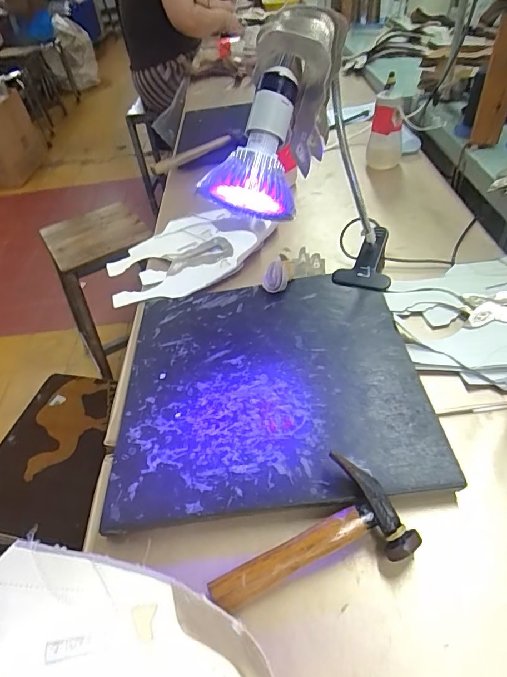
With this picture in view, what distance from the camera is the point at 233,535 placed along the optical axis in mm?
368

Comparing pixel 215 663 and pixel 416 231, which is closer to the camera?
pixel 215 663

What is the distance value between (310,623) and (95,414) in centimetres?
55.4

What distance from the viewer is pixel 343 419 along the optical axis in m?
0.409

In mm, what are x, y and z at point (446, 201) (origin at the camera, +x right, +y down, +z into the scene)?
(333, -236, 739)

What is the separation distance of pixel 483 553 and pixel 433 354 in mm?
208

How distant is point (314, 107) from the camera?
42.7cm

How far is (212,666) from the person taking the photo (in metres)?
0.278

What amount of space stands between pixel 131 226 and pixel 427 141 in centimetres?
76.3

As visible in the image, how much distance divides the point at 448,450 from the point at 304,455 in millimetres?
124

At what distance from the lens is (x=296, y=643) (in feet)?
1.004

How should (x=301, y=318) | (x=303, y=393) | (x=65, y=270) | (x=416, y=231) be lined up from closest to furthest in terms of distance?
(x=303, y=393)
(x=301, y=318)
(x=416, y=231)
(x=65, y=270)

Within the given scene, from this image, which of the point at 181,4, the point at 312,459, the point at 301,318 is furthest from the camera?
the point at 181,4

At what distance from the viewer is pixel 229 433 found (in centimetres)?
41.1

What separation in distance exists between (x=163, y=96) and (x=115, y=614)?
6.286 feet

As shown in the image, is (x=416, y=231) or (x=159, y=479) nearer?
(x=159, y=479)

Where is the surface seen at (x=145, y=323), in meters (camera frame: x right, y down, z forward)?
(-0.138, -0.020, 0.549)

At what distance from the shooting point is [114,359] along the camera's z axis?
4.938 feet

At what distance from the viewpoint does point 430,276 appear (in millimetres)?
575

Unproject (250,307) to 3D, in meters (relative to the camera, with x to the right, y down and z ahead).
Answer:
(-0.004, -0.039, 0.545)

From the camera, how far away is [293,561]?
1.067 ft

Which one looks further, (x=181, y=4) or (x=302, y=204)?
(x=181, y=4)

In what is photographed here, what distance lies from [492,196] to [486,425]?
17.50 inches
